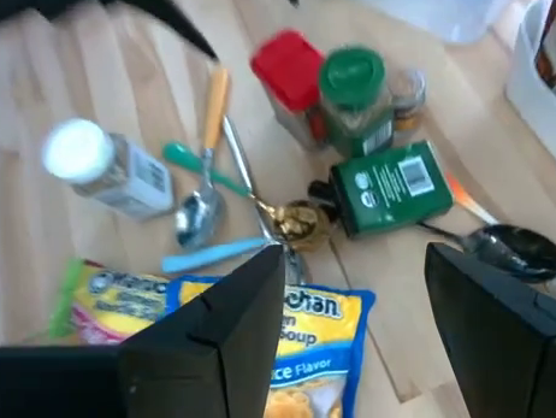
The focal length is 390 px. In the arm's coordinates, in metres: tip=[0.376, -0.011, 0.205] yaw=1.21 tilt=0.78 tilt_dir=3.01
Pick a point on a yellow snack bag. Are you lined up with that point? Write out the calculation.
Yellow snack bag: at (319, 358)
Where the gripper would land if it went straight down: (401, 326)
Offset right in the picture ≈ -0.054 m
Offset up in the picture ≈ -0.024 m
Picture right, in the arm's axes = (cos(yaw), sin(yaw)) = (cos(1.21), sin(1.21)) = (0.353, 0.936)
Picture up, in the arm's axes = (-sin(yaw), cos(yaw)) = (-0.936, 0.353)
Move = offset right × picture right + offset up × picture up = -0.054 × (0.353, 0.936) + (-0.024) × (-0.936, 0.353) = (0.003, -0.059) m
Goal = tip + move = (0.376, -0.011) + (0.003, -0.059) = (0.379, -0.070) m
Length of the move = √(0.003² + (-0.059)²) = 0.059 m
Lined up (within 0.02 m)? 0.059 ≥ 0.02, so no
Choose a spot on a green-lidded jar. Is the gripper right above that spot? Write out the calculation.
Green-lidded jar: at (356, 102)
Where the gripper would land if it went straight down: (401, 326)
Offset right in the picture ≈ -0.013 m
Offset up in the picture ≈ 0.125 m
Picture right, in the arm's axes = (cos(yaw), sin(yaw)) = (cos(1.21), sin(1.21)) = (0.353, 0.936)
Picture up, in the arm's axes = (-sin(yaw), cos(yaw)) = (-0.936, 0.353)
Move = offset right × picture right + offset up × picture up = -0.013 × (0.353, 0.936) + 0.125 × (-0.936, 0.353) = (-0.122, 0.032) m
Goal = tip + move = (0.376, -0.011) + (-0.122, 0.032) = (0.254, 0.021) m
Length of the move = √((-0.122)² + 0.032²) = 0.126 m
Lined up (within 0.02 m)? 0.126 ≥ 0.02, so no
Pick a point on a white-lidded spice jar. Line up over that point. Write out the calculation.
White-lidded spice jar: at (113, 172)
Where the gripper would land if it went straight down: (401, 326)
Offset right in the picture ≈ -0.194 m
Offset up in the picture ≈ 0.100 m
Picture right, in the arm's axes = (cos(yaw), sin(yaw)) = (cos(1.21), sin(1.21)) = (0.353, 0.936)
Picture up, in the arm's axes = (-sin(yaw), cos(yaw)) = (-0.936, 0.353)
Move = offset right × picture right + offset up × picture up = -0.194 × (0.353, 0.936) + 0.100 × (-0.936, 0.353) = (-0.162, -0.146) m
Goal = tip + move = (0.376, -0.011) + (-0.162, -0.146) = (0.214, -0.157) m
Length of the move = √((-0.162)² + (-0.146)²) = 0.218 m
Lined up before moving (within 0.02 m)? 0.218 ≥ 0.02, so no
